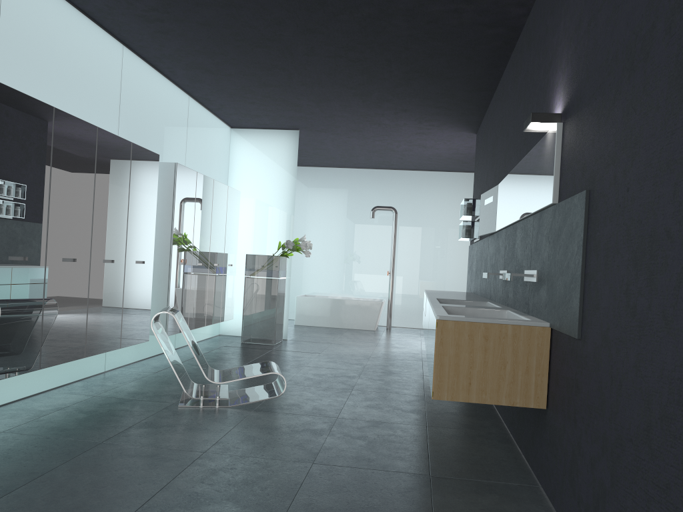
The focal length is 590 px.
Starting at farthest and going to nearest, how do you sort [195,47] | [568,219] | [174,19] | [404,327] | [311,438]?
[404,327]
[195,47]
[174,19]
[311,438]
[568,219]

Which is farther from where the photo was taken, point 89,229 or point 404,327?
point 404,327

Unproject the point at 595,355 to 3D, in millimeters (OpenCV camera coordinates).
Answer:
(1246, 426, 2904)

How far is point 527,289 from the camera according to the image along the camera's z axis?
4.66 m

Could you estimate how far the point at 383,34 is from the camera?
20.0 ft

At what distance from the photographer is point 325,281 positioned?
14.4 m

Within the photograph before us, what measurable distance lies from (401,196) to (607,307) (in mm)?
11576

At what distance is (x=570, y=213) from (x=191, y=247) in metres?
5.80

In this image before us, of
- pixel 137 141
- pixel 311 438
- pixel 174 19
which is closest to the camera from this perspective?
pixel 311 438

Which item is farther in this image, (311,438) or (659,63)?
(311,438)

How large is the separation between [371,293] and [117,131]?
845cm

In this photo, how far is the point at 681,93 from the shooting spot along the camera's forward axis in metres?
2.10

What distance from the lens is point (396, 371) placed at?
7979 millimetres

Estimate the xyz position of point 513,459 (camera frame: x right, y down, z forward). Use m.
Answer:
(1.30, 1.43, 4.45)

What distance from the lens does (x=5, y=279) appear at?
14.7 ft

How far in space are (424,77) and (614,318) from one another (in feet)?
17.7

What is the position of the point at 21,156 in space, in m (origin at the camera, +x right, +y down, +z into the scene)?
(-2.49, -0.87, 4.59)

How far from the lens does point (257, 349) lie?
9.28 meters

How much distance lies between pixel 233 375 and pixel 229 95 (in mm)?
4689

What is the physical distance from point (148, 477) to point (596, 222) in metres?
2.99

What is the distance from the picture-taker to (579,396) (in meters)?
3.12

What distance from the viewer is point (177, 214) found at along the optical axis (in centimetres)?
762

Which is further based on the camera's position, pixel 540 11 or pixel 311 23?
pixel 311 23
